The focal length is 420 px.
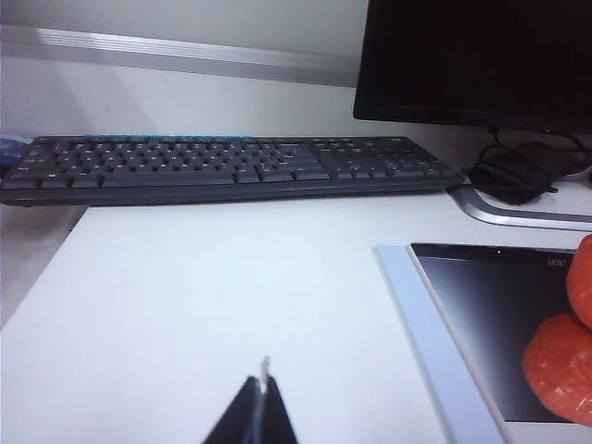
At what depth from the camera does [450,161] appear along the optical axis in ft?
1.796

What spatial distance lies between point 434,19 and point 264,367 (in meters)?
0.316

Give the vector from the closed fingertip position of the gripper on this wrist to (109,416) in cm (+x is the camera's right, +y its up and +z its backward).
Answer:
(-8.2, -5.4, -10.4)

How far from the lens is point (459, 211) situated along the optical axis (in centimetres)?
43.0

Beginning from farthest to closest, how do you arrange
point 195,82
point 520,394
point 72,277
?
point 195,82
point 72,277
point 520,394

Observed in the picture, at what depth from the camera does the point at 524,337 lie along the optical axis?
0.892ft

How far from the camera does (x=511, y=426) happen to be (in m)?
0.216

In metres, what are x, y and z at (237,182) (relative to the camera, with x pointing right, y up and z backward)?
(-0.061, 0.037, -0.386)

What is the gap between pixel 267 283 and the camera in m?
0.297

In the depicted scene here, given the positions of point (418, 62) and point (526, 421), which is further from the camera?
point (418, 62)

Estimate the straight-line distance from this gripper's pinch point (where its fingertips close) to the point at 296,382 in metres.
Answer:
0.140

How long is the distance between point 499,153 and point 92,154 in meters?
0.448

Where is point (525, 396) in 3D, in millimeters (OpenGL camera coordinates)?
(122, -95, -232)

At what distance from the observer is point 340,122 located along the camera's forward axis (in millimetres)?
574

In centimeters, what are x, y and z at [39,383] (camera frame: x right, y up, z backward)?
(-13.2, -8.0, -21.1)

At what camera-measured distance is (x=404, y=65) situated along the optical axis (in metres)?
0.382

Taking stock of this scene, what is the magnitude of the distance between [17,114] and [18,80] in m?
0.045

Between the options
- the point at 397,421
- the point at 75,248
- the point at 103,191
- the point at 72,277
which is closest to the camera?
the point at 397,421

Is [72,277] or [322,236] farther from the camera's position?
[322,236]

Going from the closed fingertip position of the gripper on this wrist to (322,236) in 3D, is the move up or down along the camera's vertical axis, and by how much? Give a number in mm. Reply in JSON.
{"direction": "up", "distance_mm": 27}

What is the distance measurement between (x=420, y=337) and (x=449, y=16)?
0.896ft

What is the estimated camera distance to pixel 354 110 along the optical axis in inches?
15.98

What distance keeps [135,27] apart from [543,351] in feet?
1.750

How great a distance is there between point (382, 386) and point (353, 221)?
0.183 m

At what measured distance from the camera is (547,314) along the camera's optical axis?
296 mm

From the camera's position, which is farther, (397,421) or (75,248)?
(75,248)

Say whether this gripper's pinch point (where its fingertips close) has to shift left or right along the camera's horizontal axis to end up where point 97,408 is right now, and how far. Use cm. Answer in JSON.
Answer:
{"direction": "left", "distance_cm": 9.0}
